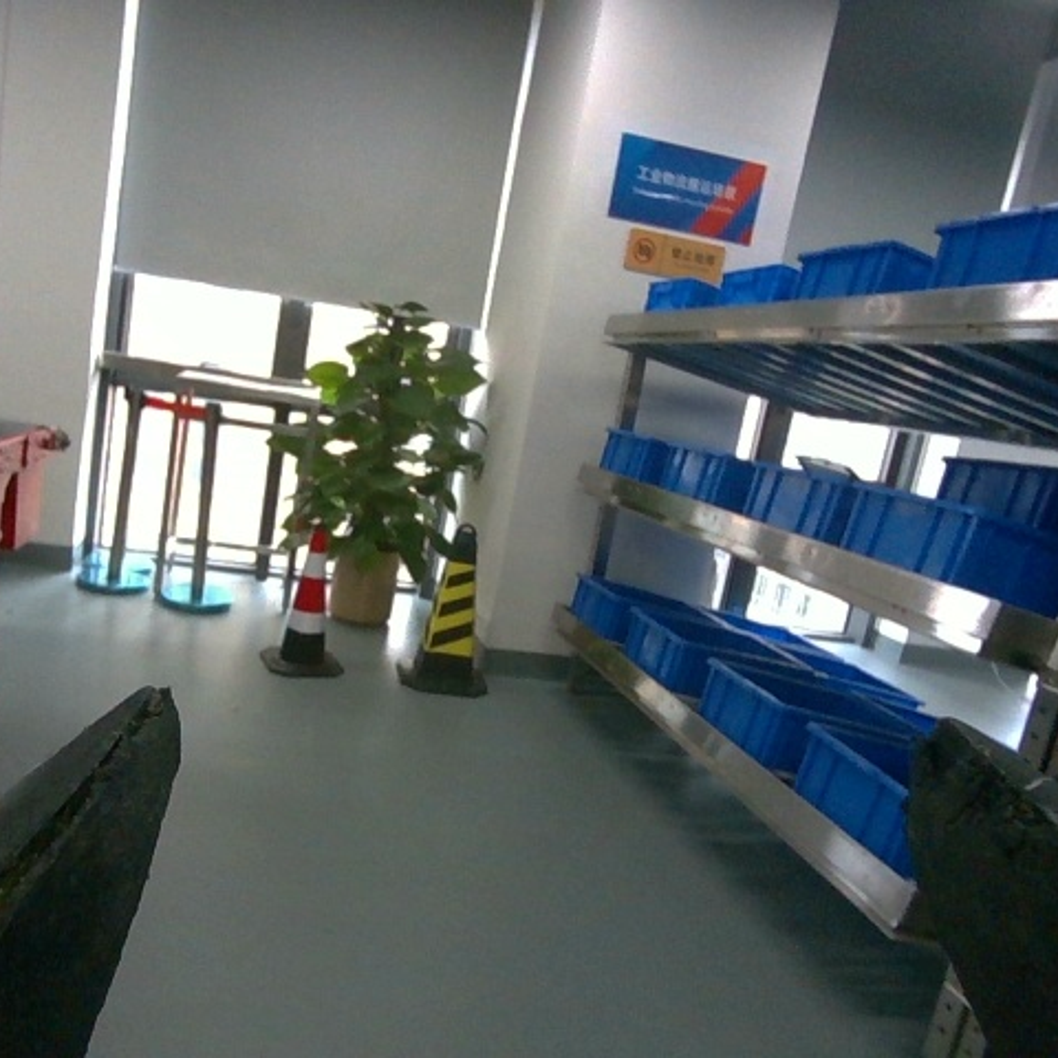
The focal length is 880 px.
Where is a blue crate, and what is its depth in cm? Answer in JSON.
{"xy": [1056, 241], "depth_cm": 158.5}
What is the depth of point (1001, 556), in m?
1.67
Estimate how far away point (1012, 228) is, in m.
1.67
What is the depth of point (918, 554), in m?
1.77
